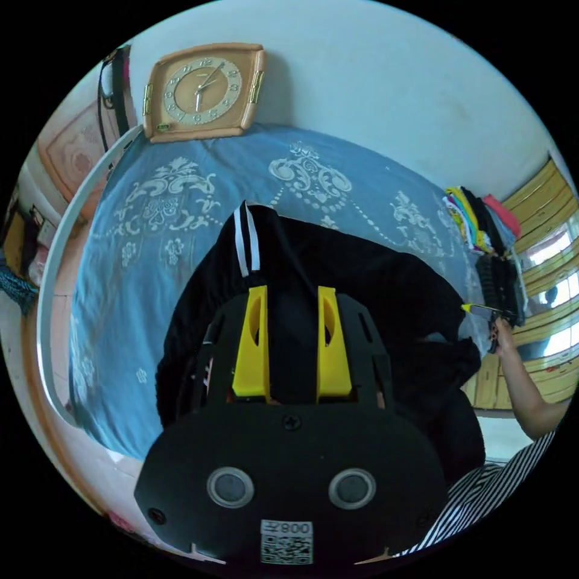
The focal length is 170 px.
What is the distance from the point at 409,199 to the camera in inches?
21.28

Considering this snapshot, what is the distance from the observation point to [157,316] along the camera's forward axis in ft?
0.793

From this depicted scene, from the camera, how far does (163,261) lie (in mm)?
270

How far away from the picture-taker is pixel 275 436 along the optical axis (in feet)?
0.141

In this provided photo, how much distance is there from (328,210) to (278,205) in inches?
5.04

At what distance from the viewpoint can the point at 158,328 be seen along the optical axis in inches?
9.34

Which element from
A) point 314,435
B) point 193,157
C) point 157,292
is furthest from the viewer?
point 193,157

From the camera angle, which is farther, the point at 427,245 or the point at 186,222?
the point at 427,245

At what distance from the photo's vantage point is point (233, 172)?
0.367 metres

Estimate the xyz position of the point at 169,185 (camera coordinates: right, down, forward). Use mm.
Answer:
(-323, -286, 313)

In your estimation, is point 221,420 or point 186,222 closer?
point 221,420

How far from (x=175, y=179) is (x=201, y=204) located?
0.142 metres

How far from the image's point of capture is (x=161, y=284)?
25.9cm

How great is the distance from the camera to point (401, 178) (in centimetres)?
58.0

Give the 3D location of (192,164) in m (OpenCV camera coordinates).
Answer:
(-0.286, -0.371, 0.344)

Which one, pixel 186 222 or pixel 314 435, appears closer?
pixel 314 435

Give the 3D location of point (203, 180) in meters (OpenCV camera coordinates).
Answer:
(-0.230, -0.294, 0.339)

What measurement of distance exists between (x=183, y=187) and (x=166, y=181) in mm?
75

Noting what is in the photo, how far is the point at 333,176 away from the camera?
44.9 centimetres

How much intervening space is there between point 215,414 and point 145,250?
380 mm

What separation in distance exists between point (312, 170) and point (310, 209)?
0.177 metres

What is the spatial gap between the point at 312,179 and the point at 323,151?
0.689ft

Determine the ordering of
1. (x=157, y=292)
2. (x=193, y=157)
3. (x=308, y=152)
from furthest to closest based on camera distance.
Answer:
(x=308, y=152), (x=193, y=157), (x=157, y=292)
